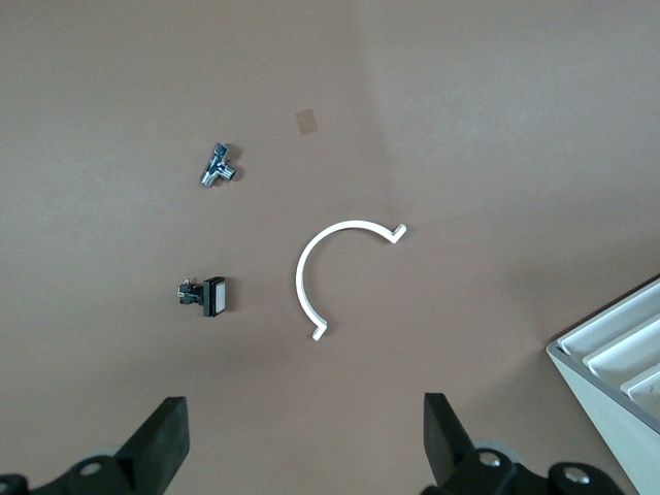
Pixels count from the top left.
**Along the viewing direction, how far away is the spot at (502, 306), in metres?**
approx. 0.563 m

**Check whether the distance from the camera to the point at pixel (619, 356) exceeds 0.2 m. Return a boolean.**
true

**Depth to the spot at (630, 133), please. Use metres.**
approx. 0.529 m

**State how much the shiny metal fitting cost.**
I can't tell what the metal fitting cost from a photo.

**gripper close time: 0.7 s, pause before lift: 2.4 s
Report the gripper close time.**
0.7 s

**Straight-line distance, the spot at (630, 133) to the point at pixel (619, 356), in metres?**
approx. 0.293 m

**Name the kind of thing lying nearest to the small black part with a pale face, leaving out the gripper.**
The shiny metal fitting

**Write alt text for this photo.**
A robot gripper's black fingers reach over a plain brownish-grey surface with a few small parts and a white container on it.

